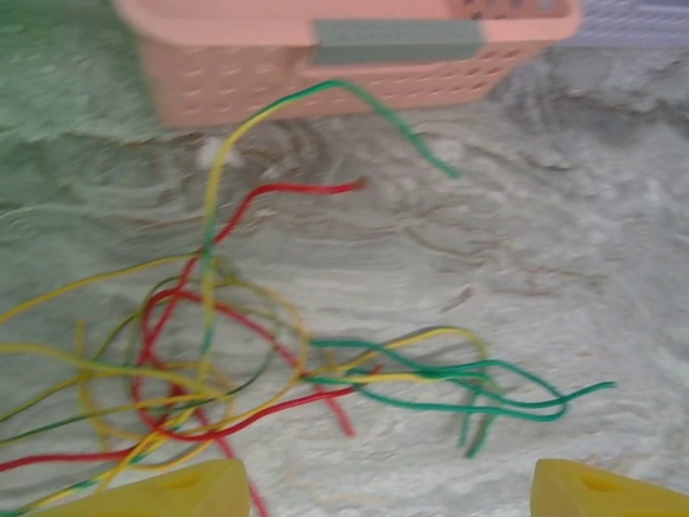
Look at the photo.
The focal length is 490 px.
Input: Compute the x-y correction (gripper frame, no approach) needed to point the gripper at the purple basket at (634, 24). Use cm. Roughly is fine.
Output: Right 17 centimetres, up 10 centimetres
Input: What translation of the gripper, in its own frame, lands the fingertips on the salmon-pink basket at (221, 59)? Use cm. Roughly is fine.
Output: Left 6 centimetres, up 7 centimetres, forward 14 centimetres
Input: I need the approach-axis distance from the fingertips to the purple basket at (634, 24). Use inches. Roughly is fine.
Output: 13 inches
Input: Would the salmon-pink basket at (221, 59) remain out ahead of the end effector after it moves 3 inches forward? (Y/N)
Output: Y
